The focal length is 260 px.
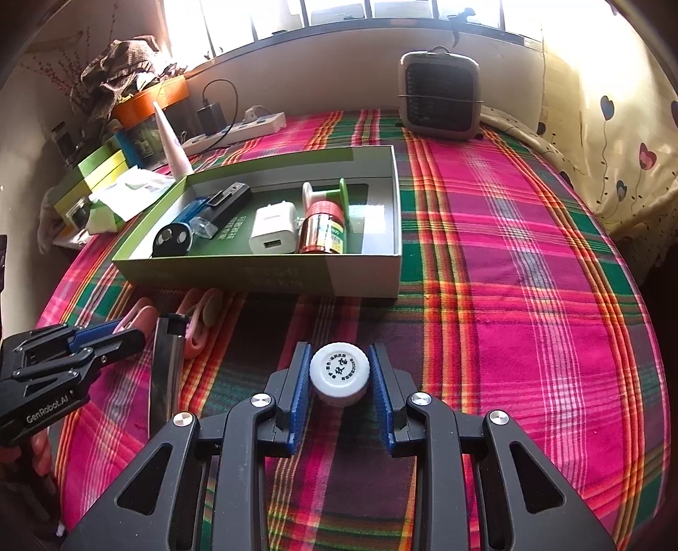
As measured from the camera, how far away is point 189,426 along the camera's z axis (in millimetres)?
62

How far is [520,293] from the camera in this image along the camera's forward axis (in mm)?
138

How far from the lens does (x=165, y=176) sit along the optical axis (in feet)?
1.13

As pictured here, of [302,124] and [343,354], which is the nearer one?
[343,354]

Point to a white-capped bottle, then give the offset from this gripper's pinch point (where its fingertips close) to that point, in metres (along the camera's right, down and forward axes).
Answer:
[339,373], offset (0.000, 0.002, -0.022)

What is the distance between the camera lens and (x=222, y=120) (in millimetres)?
441

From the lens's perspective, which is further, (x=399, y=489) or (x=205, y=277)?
(x=205, y=277)

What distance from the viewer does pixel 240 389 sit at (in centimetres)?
12.7

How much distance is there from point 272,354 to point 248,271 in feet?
0.16

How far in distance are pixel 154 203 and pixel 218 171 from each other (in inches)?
6.25

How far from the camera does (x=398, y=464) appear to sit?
0.305 ft

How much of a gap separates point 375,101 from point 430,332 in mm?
533

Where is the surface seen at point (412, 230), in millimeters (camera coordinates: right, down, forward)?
(56, -40, 187)

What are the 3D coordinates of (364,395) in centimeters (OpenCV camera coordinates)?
(1.3, 5.4, 11.8)

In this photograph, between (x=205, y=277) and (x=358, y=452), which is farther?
(x=205, y=277)

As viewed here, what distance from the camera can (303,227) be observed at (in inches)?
6.31

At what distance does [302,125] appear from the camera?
428mm

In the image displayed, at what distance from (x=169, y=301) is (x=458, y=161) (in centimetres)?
33.1
